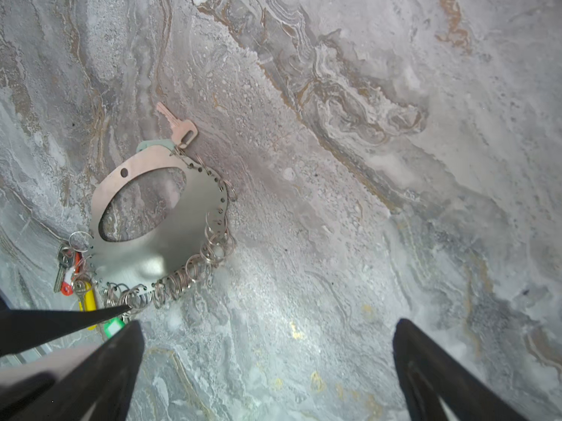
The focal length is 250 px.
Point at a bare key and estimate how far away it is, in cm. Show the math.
Position in the image: (185, 131)
Opposite edges: (156, 106), (191, 141)
Apparent size = sqrt((191 - 156)**2 + (141 - 106)**2) = 49 px
True size ~ 5.0 cm
Depth = focal length * true size / apparent size = 250 * 5.0 / 49 = 25.5 cm
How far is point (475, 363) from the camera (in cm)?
18.5
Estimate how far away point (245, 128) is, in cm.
22.7
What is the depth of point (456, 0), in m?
0.185
